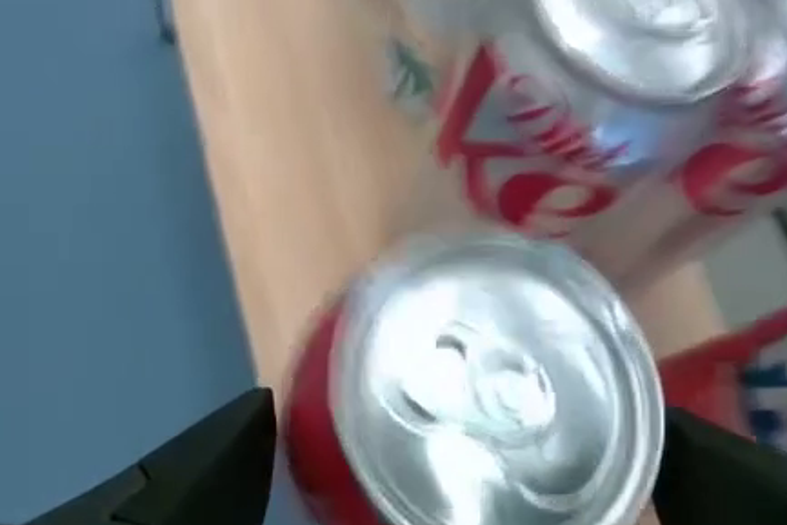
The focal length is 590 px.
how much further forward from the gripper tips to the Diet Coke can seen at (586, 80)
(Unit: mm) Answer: approximately 38 millimeters
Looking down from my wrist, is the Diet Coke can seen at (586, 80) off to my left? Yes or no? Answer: no
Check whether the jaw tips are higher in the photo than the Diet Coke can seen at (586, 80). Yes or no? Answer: no
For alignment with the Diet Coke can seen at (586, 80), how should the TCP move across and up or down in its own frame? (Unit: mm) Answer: right 25 millimeters and up 62 millimeters
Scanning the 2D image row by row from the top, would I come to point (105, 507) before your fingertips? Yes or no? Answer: no
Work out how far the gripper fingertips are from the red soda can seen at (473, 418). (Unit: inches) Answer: approximately 1.3 inches
